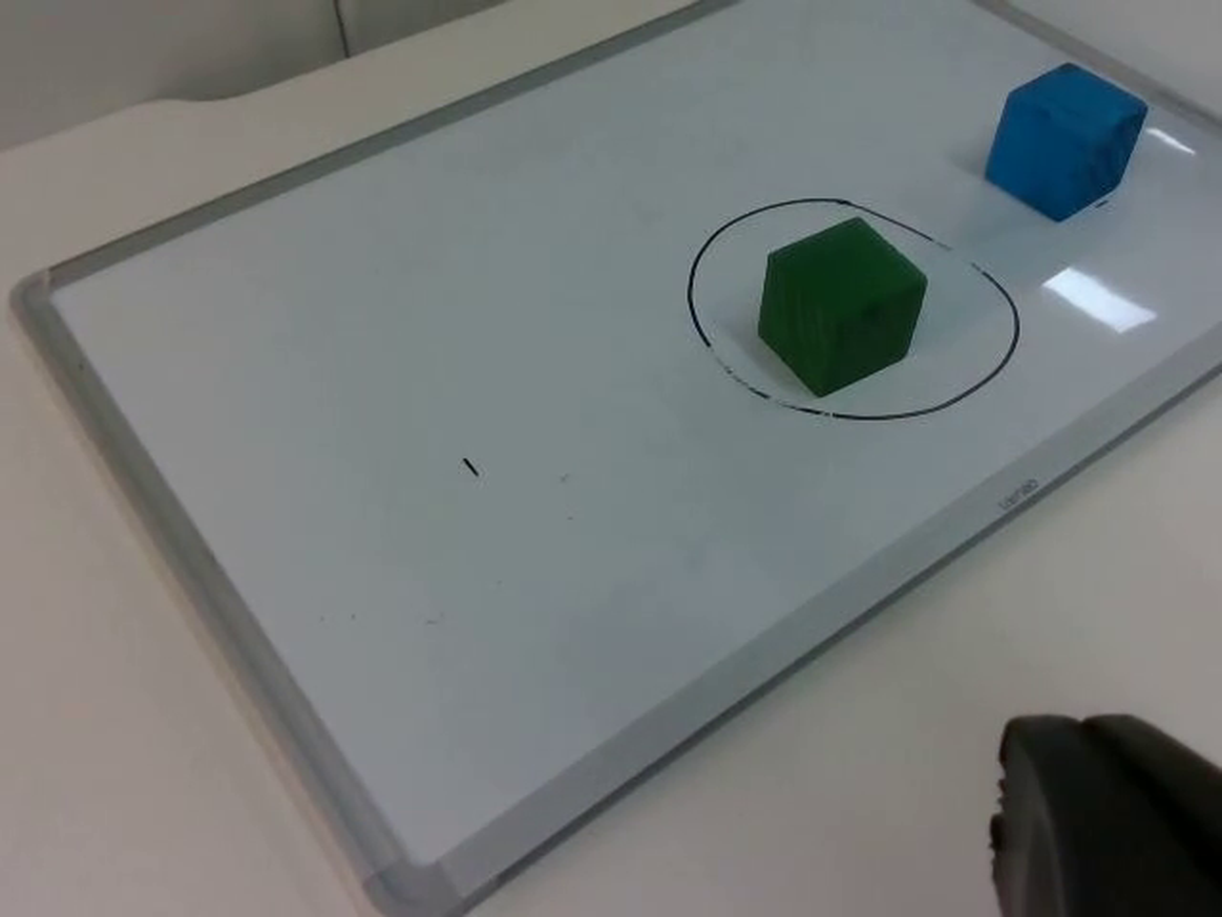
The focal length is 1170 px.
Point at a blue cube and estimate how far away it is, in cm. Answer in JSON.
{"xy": [1064, 140], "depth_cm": 56.7}
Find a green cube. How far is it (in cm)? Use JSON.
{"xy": [839, 308], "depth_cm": 48.4}
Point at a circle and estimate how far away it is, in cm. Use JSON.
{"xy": [858, 415], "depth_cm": 51.3}
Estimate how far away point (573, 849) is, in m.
0.393
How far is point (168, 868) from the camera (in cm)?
39.1
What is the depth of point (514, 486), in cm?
49.2
